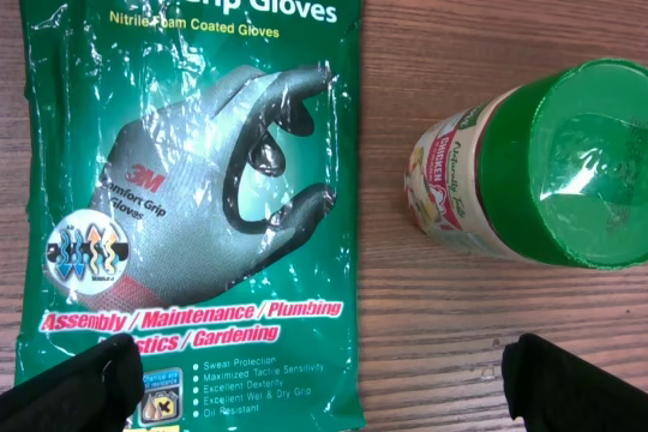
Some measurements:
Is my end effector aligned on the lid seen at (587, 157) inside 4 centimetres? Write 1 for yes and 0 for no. 0
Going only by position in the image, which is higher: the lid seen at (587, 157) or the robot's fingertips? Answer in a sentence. In the image, the lid seen at (587, 157) appears higher than the robot's fingertips.
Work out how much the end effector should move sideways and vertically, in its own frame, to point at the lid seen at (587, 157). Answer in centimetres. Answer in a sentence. The sideways and vertical offset from the gripper's axis to the lid seen at (587, 157) is 8.0 centimetres to the right and 3.7 centimetres up.
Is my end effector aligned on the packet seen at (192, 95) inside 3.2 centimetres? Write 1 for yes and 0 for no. 0
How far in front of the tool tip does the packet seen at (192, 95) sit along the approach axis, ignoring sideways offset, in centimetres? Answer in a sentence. Counting only the direction the gripper points, the packet seen at (192, 95) is ahead of the jaw tips by 8.7 centimetres.
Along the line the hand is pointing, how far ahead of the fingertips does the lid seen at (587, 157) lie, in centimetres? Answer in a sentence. Measured along the approach axis, the fingertips are short of the lid seen at (587, 157) by 4.3 centimetres.
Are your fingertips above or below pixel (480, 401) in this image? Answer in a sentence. The fingertips appear above pixel (480, 401) in the image.
